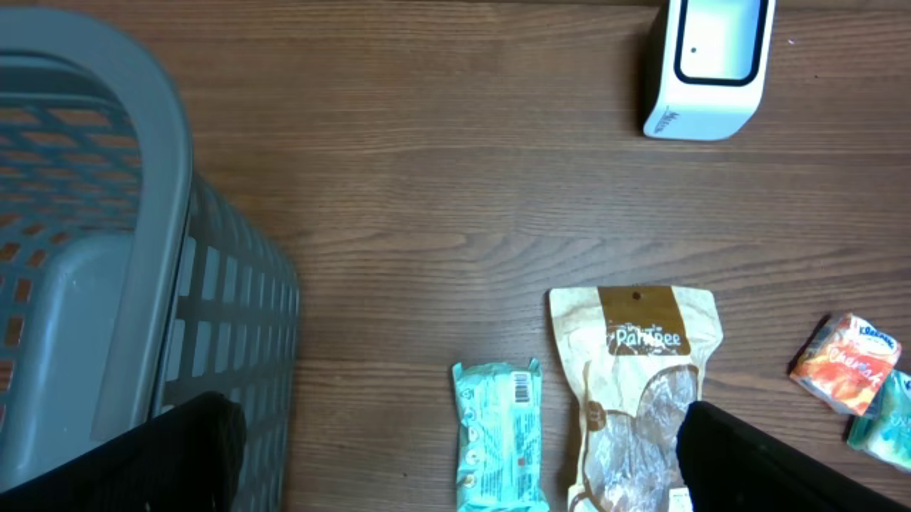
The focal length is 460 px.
Operator: I need to line up with the grey basket at (150, 296). How far sideways?
Robot: 0.087 m left.
Operator: I need to line up with the tan pouch at (636, 333). How far sideways?
Robot: 0.152 m right.
Operator: I need to line up with the teal packet at (498, 388). How far sideways?
Robot: 0.035 m right.
Operator: Determine the vertical component, in the gripper camera image, of the grey basket at (150, 296)'s offset from the gripper's pointing line.
Robot: 0.005 m up.
Operator: Is the tan pouch at (636, 333) still farther away than 0.1 m along the line the tool tip is pointing?
Robot: Yes.
Operator: How far ahead, along the approach direction, is the grey basket at (150, 296) from the gripper fingers?
Robot: 0.042 m.
